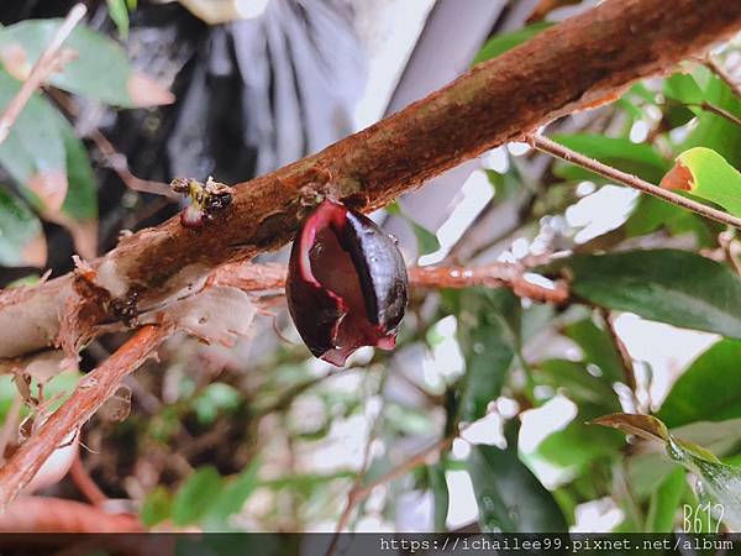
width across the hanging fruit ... 1.8 cm.
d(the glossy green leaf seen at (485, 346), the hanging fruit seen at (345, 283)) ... 10.4 cm.
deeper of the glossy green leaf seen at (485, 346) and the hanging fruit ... The glossy green leaf.
